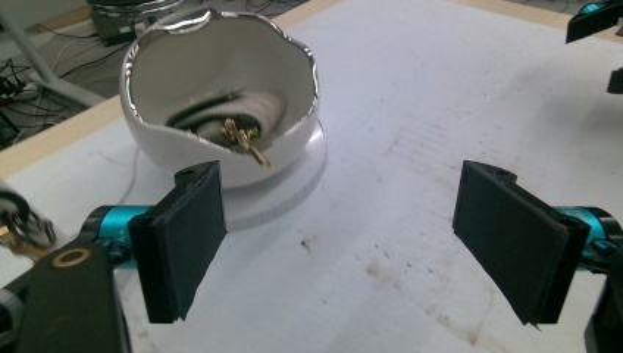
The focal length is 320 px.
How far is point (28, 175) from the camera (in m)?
0.281
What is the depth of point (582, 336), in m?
0.188
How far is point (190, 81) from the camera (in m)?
0.261
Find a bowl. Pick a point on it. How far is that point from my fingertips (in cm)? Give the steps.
Where the fingertips would meet: pixel (338, 197), depth ≈ 11.4 cm
Bowl: pixel (216, 66), depth ≈ 26.7 cm
Ahead = object depth − fingertip depth = 26.7 − 11.4 = 15.3 cm
Right of the fingertips ≈ -8.9 cm
Down from the fingertips ≈ -10.0 cm
Distance = √(ahead² + right² + down²) = √(15.3² + (-8.9)² + (-10.0)²) = 20.3 cm
